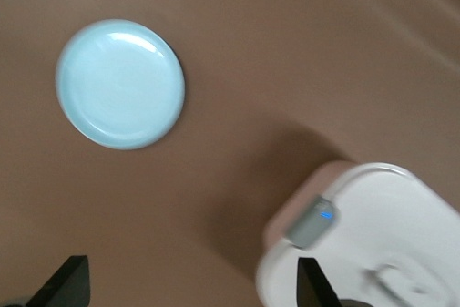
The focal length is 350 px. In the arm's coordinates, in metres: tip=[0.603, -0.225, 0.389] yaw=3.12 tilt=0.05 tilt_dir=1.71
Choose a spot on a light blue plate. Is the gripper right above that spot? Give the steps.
Light blue plate: pixel (119, 77)
Going straight down, the gripper lands at: (206, 148)
Gap right in the image ≈ -0.126 m
Gap up in the image ≈ 0.112 m
Image right, in the arm's axes = (cos(yaw), sin(yaw)) = (cos(3.12), sin(3.12)) = (-1.000, 0.022)
Image up, in the arm's axes = (-sin(yaw), cos(yaw)) = (-0.022, -1.000)
Move = gap right · image right + gap up · image up = -0.126 · (-1.000, 0.022) + 0.112 · (-0.022, -1.000) = (0.124, -0.115) m
New position = tip + move = (0.603, -0.225) + (0.124, -0.115) = (0.727, -0.340) m
Length of the move = √(0.124² + (-0.115)²) = 0.169 m
Lined up (within 0.02 m)? 0.169 ≥ 0.02, so no
